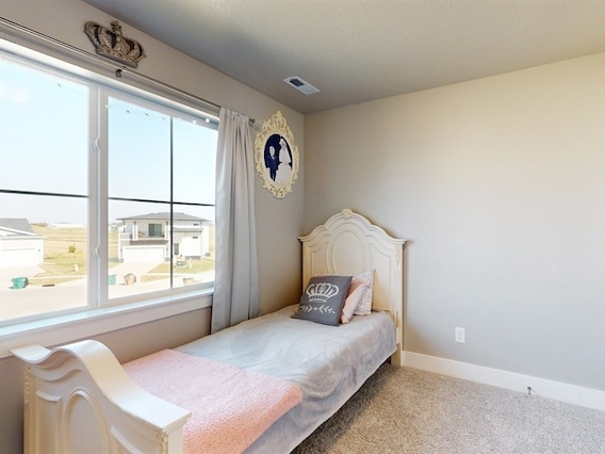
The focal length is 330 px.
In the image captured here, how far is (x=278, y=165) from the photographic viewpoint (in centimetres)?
300

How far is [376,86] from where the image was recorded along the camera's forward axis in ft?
8.69

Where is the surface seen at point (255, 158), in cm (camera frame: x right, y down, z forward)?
(-39, -57, 273)

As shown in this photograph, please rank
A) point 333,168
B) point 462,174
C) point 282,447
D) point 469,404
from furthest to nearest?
point 333,168
point 462,174
point 469,404
point 282,447

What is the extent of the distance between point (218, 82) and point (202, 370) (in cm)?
194

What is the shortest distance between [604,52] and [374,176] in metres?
1.72

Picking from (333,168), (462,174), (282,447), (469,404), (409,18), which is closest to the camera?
(282,447)

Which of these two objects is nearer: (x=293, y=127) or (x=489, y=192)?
(x=489, y=192)

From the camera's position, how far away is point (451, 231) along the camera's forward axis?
2604 mm

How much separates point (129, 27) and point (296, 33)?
94 centimetres

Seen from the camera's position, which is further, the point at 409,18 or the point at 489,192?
the point at 489,192

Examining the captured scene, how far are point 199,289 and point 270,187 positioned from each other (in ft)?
3.44

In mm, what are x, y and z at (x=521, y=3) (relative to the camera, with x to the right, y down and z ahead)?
(1113, -1133, 1633)

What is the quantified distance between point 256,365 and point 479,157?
2.18 meters

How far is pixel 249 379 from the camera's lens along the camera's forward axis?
151cm

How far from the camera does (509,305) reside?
2.38 meters

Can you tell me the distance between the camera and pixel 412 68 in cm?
233

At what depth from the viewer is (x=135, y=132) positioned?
2041mm

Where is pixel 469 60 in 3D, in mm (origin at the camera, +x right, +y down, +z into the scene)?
(1135, -1133, 2197)

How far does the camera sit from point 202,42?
2.04 metres

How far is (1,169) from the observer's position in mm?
1522

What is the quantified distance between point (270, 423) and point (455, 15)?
2171 mm
